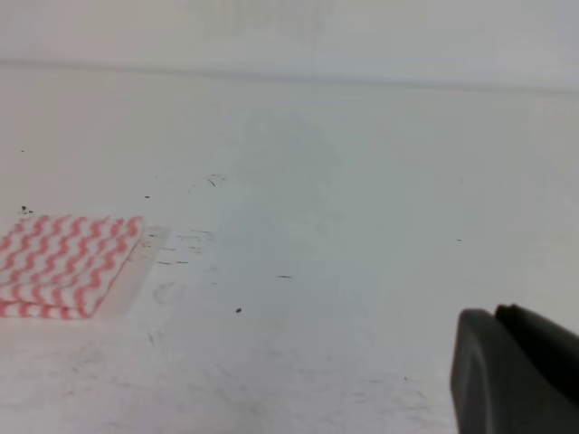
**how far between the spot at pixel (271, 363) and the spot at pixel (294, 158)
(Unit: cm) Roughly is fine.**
about 27 centimetres

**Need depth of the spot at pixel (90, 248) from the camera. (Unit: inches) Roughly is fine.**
about 16 inches

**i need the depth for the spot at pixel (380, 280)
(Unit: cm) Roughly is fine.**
about 38 centimetres

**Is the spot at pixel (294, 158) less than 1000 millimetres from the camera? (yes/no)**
yes

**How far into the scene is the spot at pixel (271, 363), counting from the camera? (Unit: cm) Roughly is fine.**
about 31 centimetres

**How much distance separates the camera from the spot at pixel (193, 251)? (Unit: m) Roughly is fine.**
about 0.41 metres

